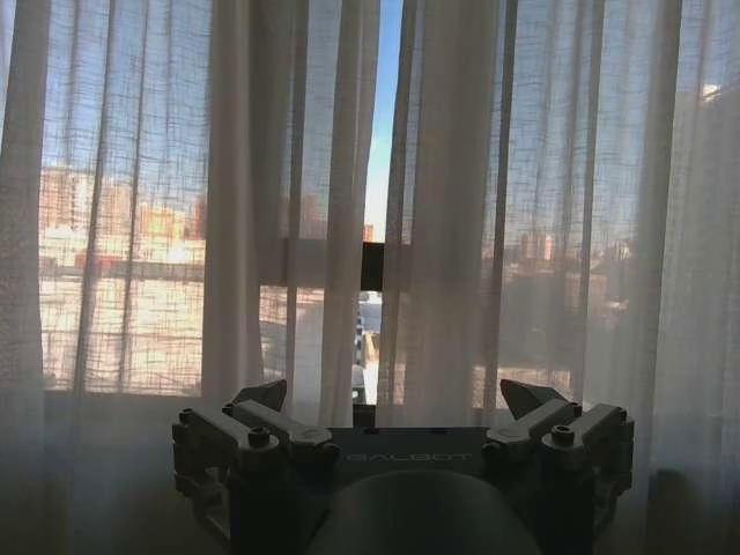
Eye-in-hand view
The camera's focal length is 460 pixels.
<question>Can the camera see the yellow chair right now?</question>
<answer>No</answer>
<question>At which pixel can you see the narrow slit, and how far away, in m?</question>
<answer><376, 174>, 1.52 meters</answer>
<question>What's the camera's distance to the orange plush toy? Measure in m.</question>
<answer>No orange plush toy visible</answer>
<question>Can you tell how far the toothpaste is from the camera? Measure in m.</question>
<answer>No toothpaste in this image</answer>
